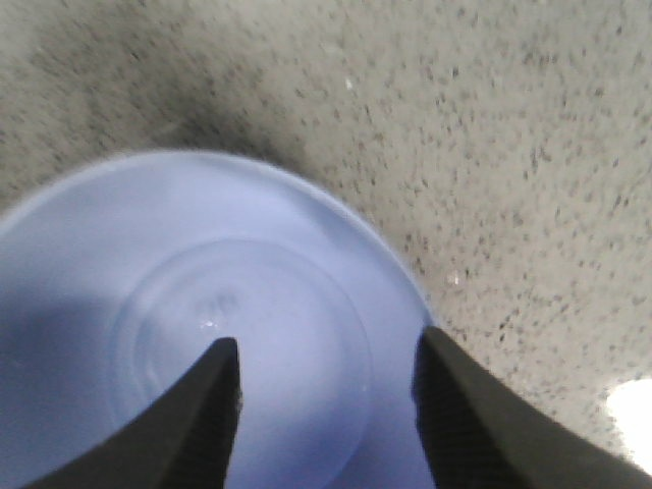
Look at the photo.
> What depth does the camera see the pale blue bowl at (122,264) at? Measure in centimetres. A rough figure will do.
19 centimetres.
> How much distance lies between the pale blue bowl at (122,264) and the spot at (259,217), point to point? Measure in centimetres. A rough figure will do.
5 centimetres.
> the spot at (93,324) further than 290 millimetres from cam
Nope.
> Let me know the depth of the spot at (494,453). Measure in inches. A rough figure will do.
3 inches.
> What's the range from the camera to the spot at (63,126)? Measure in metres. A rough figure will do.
0.21 metres.
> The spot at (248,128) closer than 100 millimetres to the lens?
Nope.
